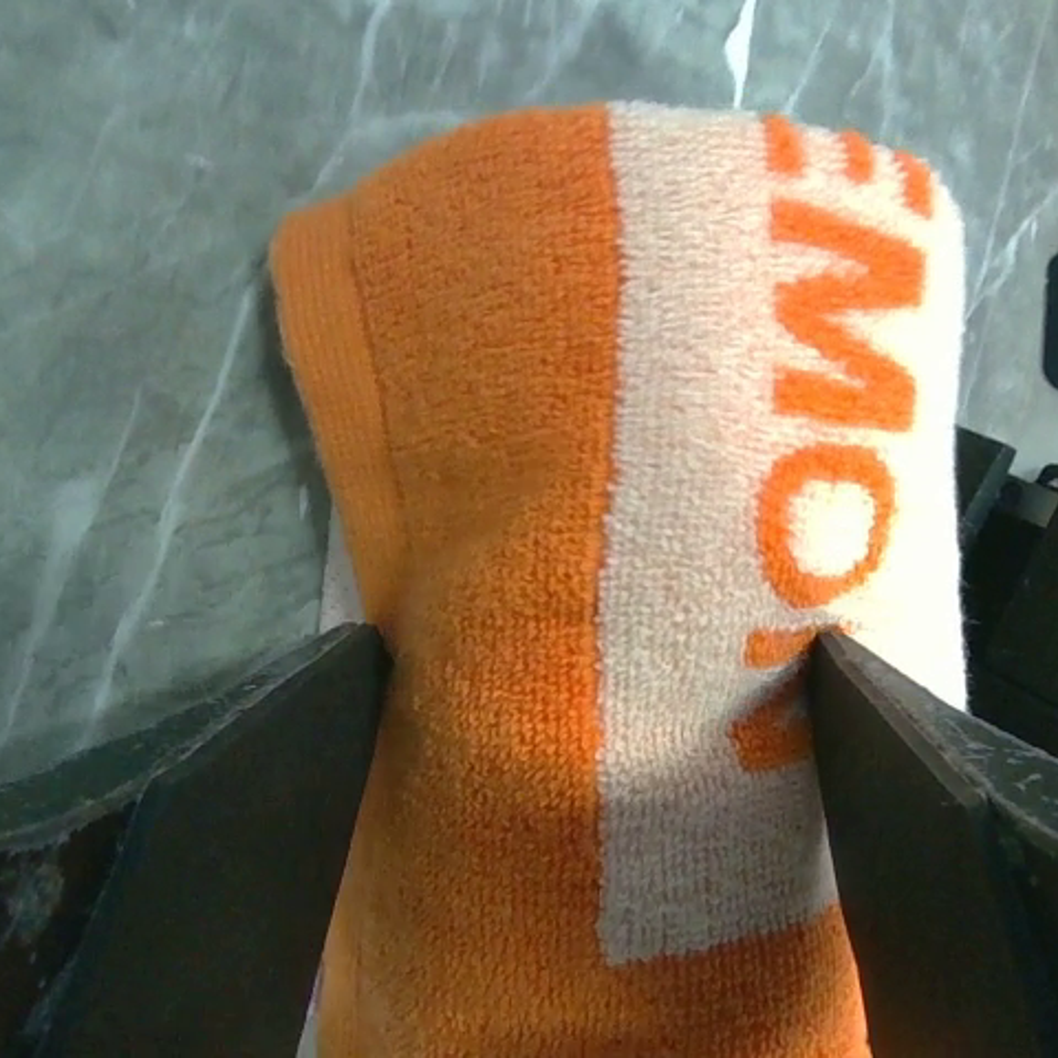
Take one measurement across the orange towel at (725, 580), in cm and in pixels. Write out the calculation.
Real size ≈ 9.3 cm
Opposite edges: (359, 582), (954, 579)
Apparent size = √((954 − 359)² + (582 − 579)²) = 595 px
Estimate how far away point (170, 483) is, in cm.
14.1
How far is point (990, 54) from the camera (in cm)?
36.9
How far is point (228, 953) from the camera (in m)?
0.096
